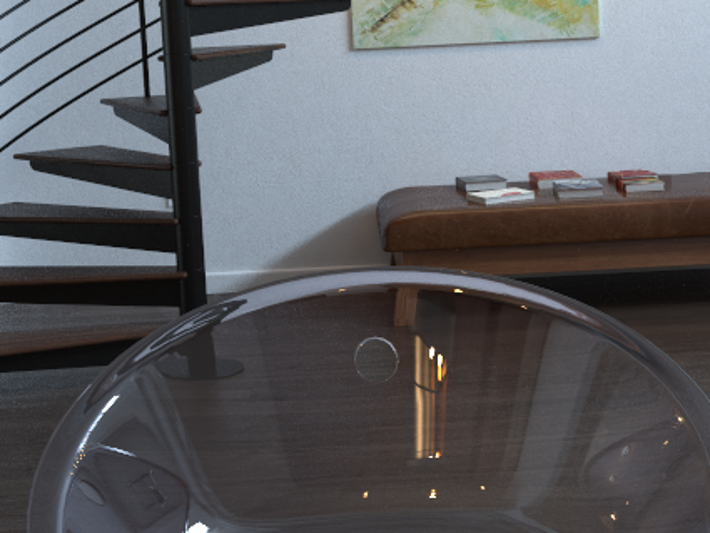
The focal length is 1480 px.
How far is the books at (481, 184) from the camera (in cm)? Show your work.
Endpoints: (455, 185), (507, 181)
Physical size: about 22.5 cm
Size in pixels = sqrt((507 - 455)^2 + (185 - 181)^2) = 52 px
Depth = focal length * physical size / size in pixels = 1480 * 22.5 / 52 = 640.4 cm
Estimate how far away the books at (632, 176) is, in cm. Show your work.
Endpoints: (607, 178), (658, 175)
Physical size: about 22.0 cm
Size in pixels = sqrt((658 - 607)^2 + (178 - 175)^2) = 51 px
Depth = focal length * physical size / size in pixels = 1480 * 22.0 / 51 = 638.4 cm
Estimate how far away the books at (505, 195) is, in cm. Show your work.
Endpoints: (467, 198), (535, 193)
Physical size: about 27.5 cm
Size in pixels = sqrt((535 - 467)^2 + (198 - 193)^2) = 68 px
Depth = focal length * physical size / size in pixels = 1480 * 27.5 / 68 = 598.5 cm
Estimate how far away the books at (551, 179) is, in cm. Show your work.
Endpoints: (528, 180), (581, 177)
Physical size: about 22.6 cm
Size in pixels = sqrt((581 - 528)^2 + (180 - 177)^2) = 53 px
Depth = focal length * physical size / size in pixels = 1480 * 22.6 / 53 = 631.1 cm
